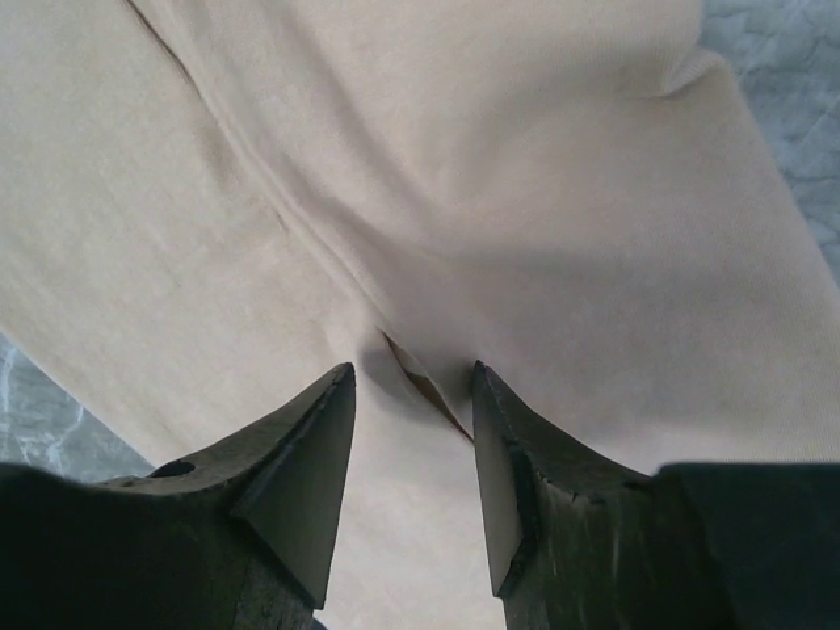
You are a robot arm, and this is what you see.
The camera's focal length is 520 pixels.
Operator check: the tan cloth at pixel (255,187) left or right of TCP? left
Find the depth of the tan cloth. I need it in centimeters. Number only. 14.1
